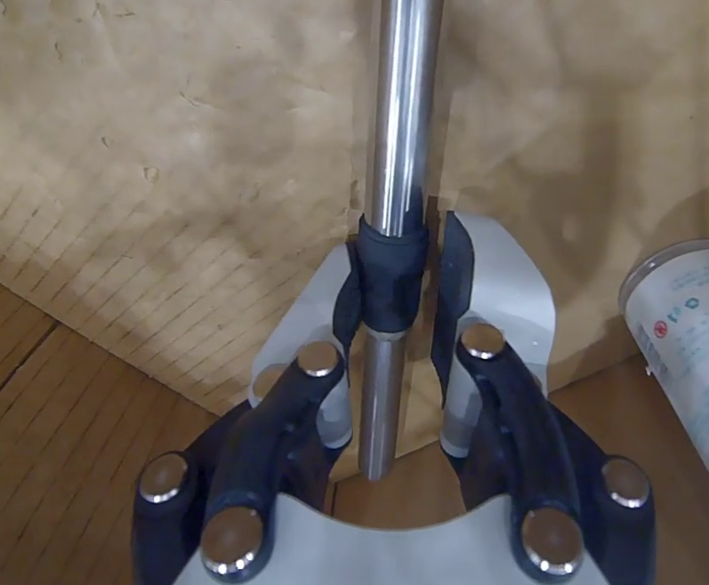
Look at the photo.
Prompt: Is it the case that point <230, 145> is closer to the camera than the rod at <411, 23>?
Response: No.

